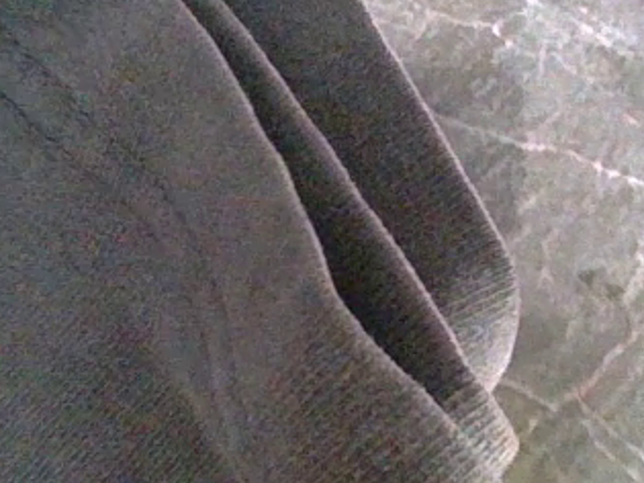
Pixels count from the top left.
Input: So how far away from us is pixel (465, 166) in this picture, in centimeters?
Output: Estimated at 9.9 cm.
Input: Pixel (559, 48) closer than 20 cm to the lens? Reply YES or NO.
Output: YES.
Input: i need the depth for pixel (465, 107)
Give it in centimeters.
Output: About 9.9 cm.
